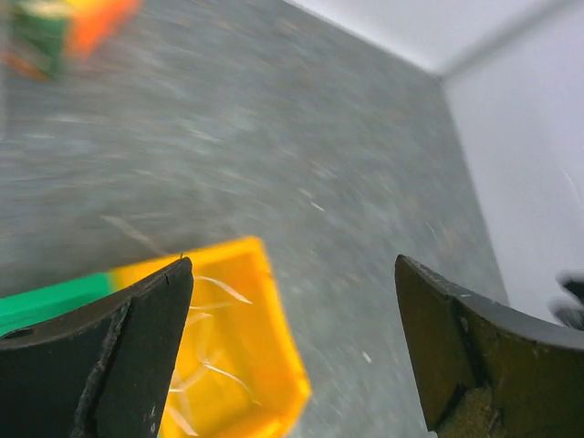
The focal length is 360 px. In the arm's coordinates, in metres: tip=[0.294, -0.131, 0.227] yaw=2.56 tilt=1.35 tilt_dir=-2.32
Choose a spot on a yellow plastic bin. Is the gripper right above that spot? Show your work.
Yellow plastic bin: pixel (240, 385)
Going straight down, the gripper lands at: (146, 325)
Error right in the image ≈ 0.093 m
Error up in the image ≈ -0.047 m
Image right, in the arm's axes = (cos(yaw), sin(yaw)) = (cos(2.56), sin(2.56)) = (-0.836, 0.549)
Image up, in the arm's axes = (-sin(yaw), cos(yaw)) = (-0.549, -0.836)
Move = error right * image right + error up * image up = 0.093 * (-0.836, 0.549) + (-0.047) * (-0.549, -0.836) = (-0.052, 0.090) m
New position = tip + move = (0.294, -0.131) + (-0.052, 0.090) = (0.242, -0.041) m
Distance to move = sqrt((-0.052)^2 + 0.090^2) = 0.104 m
Lined up (within 0.02 m)? 0.104 >= 0.02, so no
